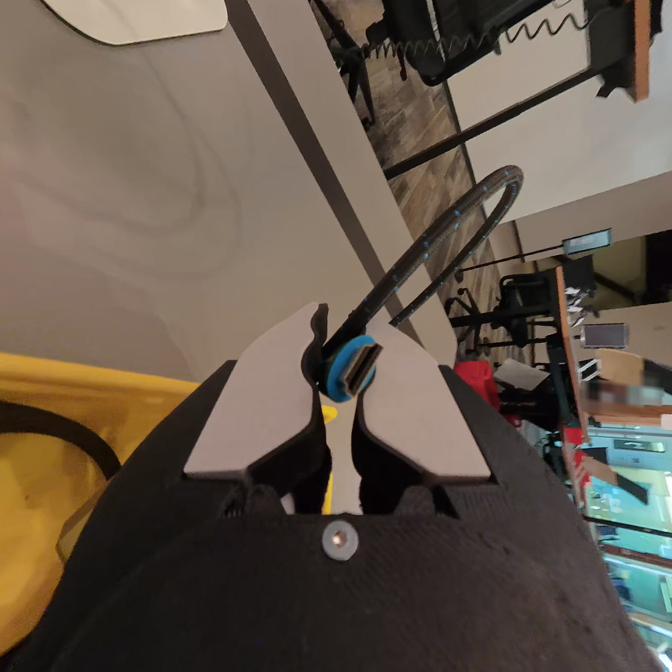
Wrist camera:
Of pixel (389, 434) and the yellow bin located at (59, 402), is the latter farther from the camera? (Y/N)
Y
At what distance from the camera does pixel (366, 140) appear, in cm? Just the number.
46.7
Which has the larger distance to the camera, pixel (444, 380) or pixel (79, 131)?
pixel (79, 131)
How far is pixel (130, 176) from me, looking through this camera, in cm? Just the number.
20.3
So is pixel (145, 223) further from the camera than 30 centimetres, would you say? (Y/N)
N
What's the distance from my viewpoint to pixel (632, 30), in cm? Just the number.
93.9
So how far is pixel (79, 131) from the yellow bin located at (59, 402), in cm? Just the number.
16.3
